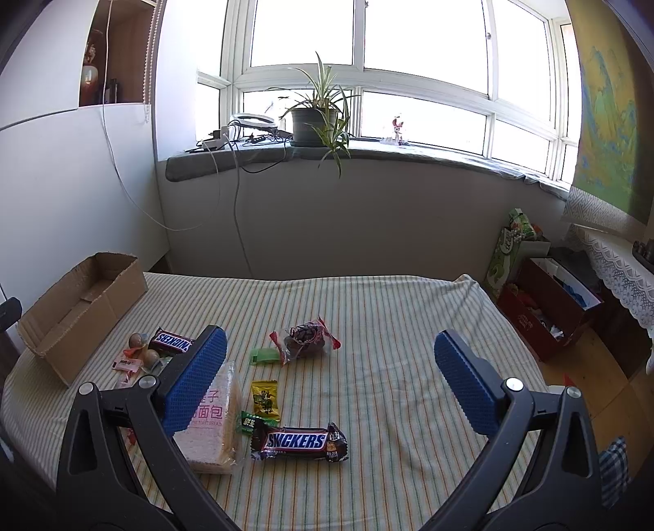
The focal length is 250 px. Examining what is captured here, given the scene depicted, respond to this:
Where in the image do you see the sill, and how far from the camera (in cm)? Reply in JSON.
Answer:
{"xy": [368, 155], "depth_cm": 63.9}

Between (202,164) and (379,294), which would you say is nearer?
(379,294)

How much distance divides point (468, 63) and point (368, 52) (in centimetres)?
66.0

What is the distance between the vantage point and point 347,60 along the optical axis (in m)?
1.079

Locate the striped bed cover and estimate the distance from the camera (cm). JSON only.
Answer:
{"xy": [388, 327], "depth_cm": 32.1}

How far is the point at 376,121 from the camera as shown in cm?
125.0

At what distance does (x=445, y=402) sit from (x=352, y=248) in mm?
574

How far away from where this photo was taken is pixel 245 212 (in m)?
0.699

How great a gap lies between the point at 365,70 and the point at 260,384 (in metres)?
1.481

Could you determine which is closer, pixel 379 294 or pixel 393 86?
pixel 379 294

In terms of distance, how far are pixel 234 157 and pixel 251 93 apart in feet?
2.893

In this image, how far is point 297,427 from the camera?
0.647 ft

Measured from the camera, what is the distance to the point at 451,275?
824 mm

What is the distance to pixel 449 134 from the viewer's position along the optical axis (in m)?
1.272

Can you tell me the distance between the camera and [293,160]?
0.639 m

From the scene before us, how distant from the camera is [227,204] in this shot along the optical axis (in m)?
0.689

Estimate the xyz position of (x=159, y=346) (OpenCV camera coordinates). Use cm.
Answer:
(-20.9, 11.0, 24.7)

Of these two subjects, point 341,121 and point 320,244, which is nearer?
point 341,121

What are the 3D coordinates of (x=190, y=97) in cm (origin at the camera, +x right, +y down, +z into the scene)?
(-53.9, -62.5, 72.8)
